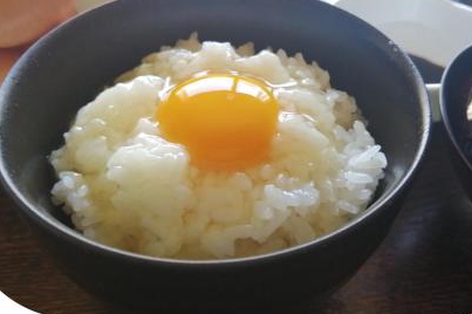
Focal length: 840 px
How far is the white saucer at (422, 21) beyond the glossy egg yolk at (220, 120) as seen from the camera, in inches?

Just about 5.6 in.

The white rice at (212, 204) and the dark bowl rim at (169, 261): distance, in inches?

Looks like 1.5 in.

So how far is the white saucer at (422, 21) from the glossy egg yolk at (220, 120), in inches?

Roughly 7.0 in in a straight line.

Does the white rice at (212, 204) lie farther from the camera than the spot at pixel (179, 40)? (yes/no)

No

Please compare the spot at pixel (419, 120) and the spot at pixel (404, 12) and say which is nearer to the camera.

The spot at pixel (419, 120), by the look of it.

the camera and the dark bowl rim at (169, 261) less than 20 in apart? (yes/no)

Yes

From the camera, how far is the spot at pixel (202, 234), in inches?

It's about 9.8 in away.

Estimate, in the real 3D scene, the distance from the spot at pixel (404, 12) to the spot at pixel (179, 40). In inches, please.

Just about 5.8 in.

